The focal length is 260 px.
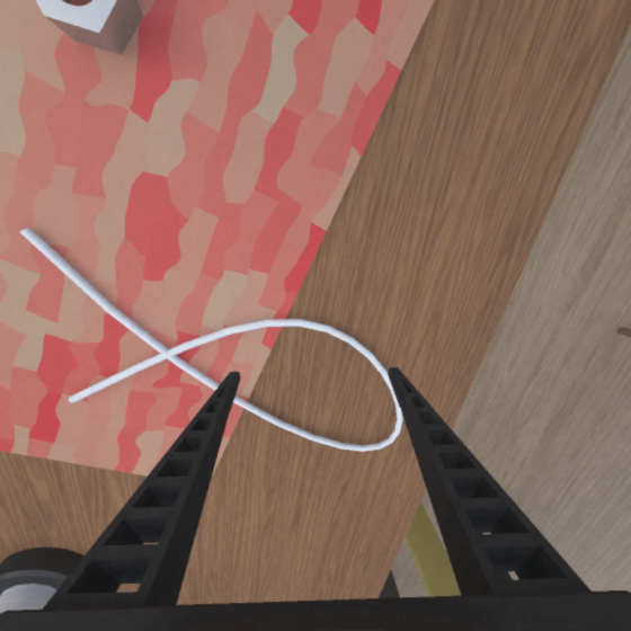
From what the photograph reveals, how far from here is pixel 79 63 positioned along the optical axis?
14.3 centimetres

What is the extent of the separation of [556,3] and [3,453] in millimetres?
526

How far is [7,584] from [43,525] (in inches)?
2.30

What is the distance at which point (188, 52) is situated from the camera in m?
0.147

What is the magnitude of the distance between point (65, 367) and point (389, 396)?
0.277 meters

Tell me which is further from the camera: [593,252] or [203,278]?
[593,252]

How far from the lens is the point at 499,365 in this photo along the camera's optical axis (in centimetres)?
133.5

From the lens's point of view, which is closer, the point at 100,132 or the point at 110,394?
the point at 100,132

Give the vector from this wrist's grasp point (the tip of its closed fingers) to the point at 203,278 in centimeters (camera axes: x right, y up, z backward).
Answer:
(-8.2, 5.3, -7.3)

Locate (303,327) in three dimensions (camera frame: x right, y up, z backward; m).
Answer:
(-0.010, -0.010, -0.223)

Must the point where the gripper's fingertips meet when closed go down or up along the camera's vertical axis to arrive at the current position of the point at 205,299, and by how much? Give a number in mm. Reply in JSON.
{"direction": "up", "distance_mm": 39}

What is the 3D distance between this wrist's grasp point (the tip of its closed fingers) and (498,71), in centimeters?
22.8

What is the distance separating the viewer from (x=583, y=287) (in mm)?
1227

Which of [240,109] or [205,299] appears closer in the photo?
[240,109]

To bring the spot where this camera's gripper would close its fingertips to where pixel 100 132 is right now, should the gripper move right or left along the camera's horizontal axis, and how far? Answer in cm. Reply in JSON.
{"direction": "left", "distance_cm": 12.5}

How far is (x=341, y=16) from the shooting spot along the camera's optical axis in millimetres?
151

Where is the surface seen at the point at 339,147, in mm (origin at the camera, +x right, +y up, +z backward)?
(16, 112, -175)

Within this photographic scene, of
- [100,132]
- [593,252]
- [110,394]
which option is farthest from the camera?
[593,252]

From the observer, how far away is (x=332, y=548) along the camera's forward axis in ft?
1.147

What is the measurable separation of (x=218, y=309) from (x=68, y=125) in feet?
0.441

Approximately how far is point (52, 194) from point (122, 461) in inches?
8.94

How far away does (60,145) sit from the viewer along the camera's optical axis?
0.155 metres

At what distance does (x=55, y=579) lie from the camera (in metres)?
0.264

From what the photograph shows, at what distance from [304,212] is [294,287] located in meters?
0.056

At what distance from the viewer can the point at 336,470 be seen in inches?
11.59

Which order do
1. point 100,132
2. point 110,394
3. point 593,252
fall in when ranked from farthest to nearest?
point 593,252
point 110,394
point 100,132

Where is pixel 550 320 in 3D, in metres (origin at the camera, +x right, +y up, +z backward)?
(1.131, -0.024, -1.272)
